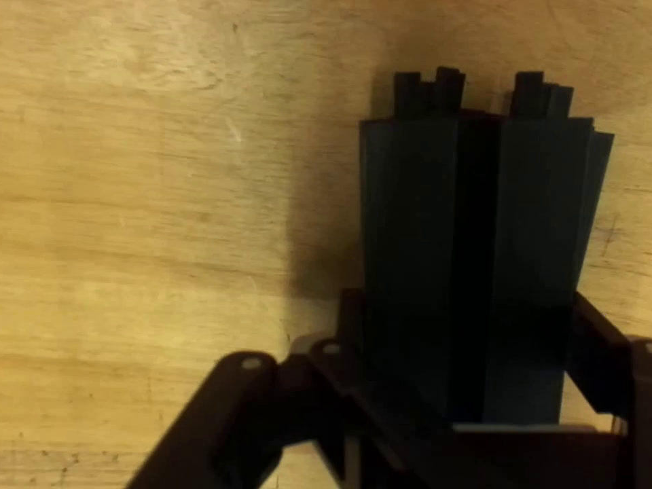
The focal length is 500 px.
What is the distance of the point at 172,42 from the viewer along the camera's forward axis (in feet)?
0.600

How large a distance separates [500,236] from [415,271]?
2.8cm

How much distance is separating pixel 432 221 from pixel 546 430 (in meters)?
0.071

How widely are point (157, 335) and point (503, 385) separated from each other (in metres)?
0.140

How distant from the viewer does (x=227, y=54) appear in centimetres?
18.4

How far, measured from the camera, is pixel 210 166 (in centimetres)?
19.5

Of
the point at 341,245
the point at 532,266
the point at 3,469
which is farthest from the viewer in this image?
the point at 3,469

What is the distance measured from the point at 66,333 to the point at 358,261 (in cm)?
12.4

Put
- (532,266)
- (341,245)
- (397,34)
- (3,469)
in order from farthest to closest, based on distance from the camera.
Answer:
1. (3,469)
2. (341,245)
3. (397,34)
4. (532,266)

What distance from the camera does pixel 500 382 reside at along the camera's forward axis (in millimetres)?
158

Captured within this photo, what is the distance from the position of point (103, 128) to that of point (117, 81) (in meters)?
0.018

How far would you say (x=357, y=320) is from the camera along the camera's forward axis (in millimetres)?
136

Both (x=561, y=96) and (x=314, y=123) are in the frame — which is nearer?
(x=561, y=96)

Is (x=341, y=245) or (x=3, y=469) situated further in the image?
(x=3, y=469)

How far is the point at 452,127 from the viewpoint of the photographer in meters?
0.142

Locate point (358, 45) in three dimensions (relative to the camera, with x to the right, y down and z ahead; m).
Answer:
(0.012, -0.073, 0.181)

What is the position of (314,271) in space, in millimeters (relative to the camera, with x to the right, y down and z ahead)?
(-5, 11, 206)

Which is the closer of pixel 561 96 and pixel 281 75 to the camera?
pixel 561 96

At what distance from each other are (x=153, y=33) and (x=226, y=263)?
0.088 metres

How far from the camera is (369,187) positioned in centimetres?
14.7

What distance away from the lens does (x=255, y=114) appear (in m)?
0.189

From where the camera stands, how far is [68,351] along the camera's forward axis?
218 millimetres

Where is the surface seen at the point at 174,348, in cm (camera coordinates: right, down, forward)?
(-6.4, 4.4, 21.7)
